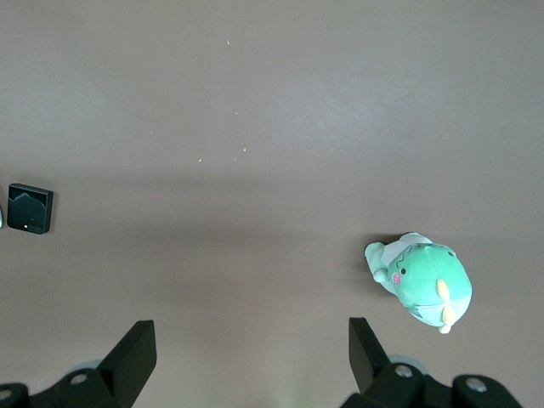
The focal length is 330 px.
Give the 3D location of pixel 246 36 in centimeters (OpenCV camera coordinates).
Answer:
(-4.5, -28.0, 54.0)

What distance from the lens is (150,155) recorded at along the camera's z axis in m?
0.586

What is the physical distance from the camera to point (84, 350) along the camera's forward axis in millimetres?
670

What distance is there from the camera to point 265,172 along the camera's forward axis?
585 millimetres

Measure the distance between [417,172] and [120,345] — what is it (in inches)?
21.84

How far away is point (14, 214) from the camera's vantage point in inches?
23.69

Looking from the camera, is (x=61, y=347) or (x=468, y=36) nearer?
(x=468, y=36)

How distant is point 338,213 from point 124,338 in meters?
0.491

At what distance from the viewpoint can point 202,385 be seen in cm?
67.5

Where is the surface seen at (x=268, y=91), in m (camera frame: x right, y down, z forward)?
(-0.010, -0.193, 0.556)

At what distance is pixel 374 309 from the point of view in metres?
0.627

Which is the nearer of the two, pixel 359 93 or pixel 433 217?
pixel 359 93

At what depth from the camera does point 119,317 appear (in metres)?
0.652

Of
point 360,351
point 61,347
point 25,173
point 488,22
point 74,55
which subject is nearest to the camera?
point 360,351

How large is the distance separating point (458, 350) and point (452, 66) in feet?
1.727

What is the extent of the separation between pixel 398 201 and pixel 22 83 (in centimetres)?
69.3

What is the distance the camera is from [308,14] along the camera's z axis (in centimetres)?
53.0
